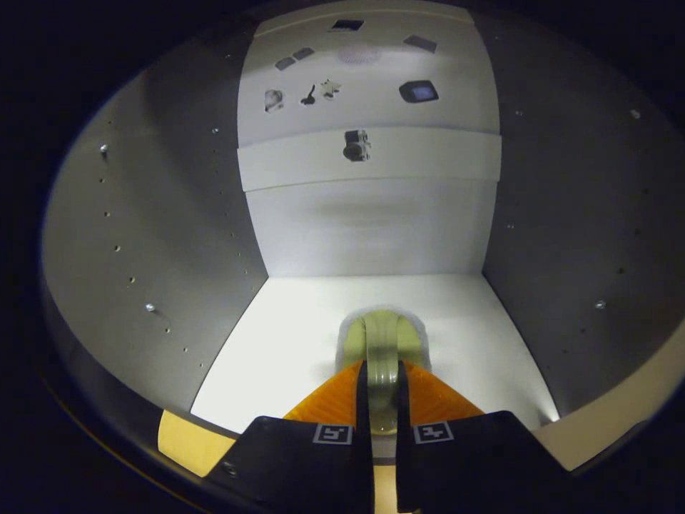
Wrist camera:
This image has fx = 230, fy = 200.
Could you estimate how far the pale green cup handle at [382, 357] is from the camera? Report lengths in centimeters. Answer in JSON.
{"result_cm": 13.9}
From this vantage point, how far off is point [494, 285]? Report lengths in centimeters. Answer in JSON.
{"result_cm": 27.2}
Guess how far point [510, 263] is from the lens. Report lengths in centimeters. Answer in JSON.
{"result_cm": 22.9}
Depth of point [273, 186] from the viewer? Report lengths in centimeters. Answer in JSON.
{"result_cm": 30.0}
How far is point [364, 158] from me, looking through this camera? Report lengths in centimeters. Answer in JSON.
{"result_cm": 26.6}
What depth does the camera see point [323, 211] at? Report lengths in centimeters. Answer in JSON.
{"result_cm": 31.0}
Quick one: depth of point [428, 208]? Report lengths in centimeters. Answer in JSON.
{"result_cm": 28.6}
